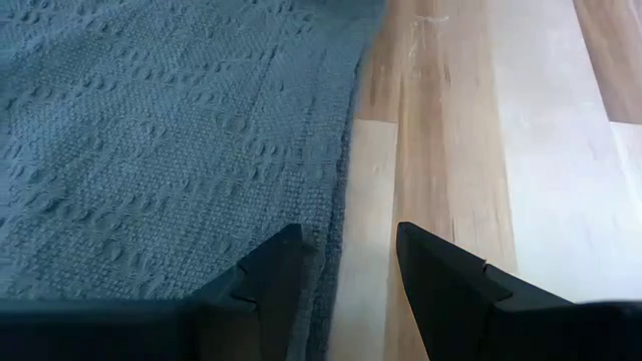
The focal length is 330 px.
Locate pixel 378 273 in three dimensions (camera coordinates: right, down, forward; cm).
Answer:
(2.0, 3.2, 11.7)

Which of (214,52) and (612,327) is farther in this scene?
(214,52)

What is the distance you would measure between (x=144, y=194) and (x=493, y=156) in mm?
144

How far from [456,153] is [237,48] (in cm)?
11.1

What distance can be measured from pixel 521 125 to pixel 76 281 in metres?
0.189

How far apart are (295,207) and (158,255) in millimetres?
51

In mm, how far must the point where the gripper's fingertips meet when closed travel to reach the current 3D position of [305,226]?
20

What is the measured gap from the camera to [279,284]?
7.1 centimetres

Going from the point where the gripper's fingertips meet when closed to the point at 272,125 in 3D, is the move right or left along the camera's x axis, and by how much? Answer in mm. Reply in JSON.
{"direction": "left", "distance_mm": 32}

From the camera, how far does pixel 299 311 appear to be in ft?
0.352

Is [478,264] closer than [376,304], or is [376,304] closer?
[478,264]

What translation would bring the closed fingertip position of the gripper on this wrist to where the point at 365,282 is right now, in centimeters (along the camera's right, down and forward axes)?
(0.5, 1.6, 0.6)

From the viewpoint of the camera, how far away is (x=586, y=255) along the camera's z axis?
127 mm

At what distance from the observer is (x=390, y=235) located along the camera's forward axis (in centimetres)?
12.3

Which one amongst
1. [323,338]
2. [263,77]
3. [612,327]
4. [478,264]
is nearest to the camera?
[612,327]

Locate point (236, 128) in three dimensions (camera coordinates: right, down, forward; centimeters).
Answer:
(-3.6, -2.3, 13.6)

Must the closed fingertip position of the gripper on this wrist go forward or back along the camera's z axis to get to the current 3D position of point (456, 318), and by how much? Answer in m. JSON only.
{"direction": "back", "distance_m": 0.041}

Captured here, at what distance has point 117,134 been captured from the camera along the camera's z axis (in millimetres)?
132

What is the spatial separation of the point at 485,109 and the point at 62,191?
18.0 centimetres

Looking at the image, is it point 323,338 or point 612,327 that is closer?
point 612,327

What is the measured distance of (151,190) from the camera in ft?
0.406

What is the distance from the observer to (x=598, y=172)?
0.465 ft

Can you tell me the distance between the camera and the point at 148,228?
11.8 centimetres

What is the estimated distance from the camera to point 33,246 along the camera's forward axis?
0.110 metres

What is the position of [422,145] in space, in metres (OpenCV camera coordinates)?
(0.043, -0.016, 0.140)

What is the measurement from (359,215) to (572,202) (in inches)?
3.61

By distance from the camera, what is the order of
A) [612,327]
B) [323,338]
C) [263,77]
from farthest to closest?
[263,77], [323,338], [612,327]
